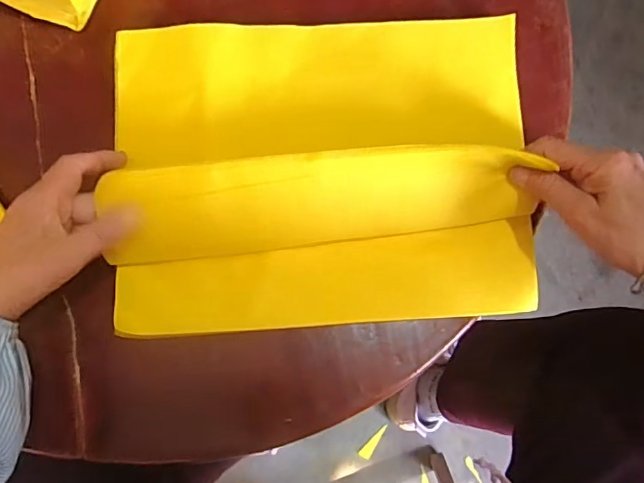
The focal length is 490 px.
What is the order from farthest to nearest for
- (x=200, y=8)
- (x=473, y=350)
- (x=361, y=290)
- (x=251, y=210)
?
(x=473, y=350), (x=200, y=8), (x=361, y=290), (x=251, y=210)

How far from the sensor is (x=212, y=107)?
1.425ft

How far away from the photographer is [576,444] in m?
0.43

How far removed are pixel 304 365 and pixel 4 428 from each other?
21.6 centimetres

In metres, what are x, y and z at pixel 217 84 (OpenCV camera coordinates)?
(-0.092, -0.138, 0.434)

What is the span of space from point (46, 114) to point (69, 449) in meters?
0.29

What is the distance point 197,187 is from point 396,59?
0.22m

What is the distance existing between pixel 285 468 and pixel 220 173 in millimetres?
675

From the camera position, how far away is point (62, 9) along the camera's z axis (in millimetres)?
423

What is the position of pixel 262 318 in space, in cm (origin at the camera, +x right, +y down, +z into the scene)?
(-4.9, 6.4, 41.1)

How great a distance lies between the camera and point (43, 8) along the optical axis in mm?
434

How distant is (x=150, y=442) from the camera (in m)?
0.41

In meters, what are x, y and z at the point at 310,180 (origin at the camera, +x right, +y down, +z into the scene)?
(-0.009, -0.047, 0.378)

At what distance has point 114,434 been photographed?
40.3 centimetres

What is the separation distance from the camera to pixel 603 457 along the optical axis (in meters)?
0.41

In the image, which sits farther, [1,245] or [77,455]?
[77,455]

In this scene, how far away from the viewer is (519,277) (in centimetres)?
43.4

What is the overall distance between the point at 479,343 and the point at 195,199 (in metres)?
0.40

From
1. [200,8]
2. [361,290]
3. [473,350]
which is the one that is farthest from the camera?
[473,350]

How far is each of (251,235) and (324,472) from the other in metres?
0.64

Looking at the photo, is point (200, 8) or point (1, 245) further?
point (200, 8)

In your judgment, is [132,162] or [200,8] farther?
[200,8]

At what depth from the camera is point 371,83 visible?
0.45m
